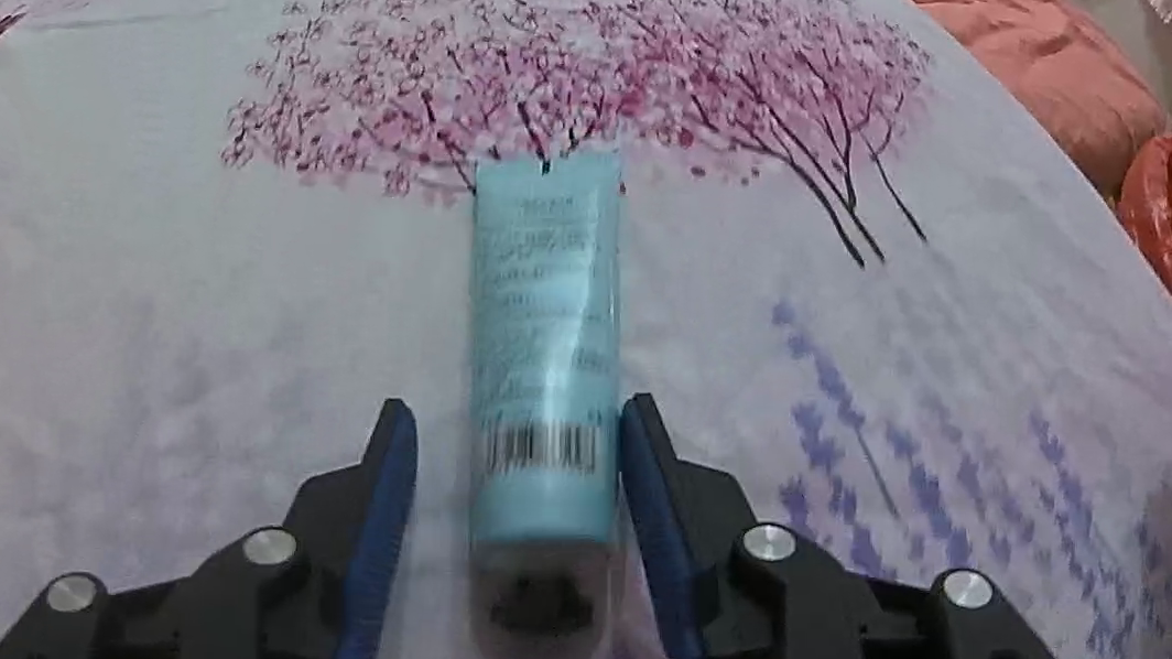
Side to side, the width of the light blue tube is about 2.7 centimetres.
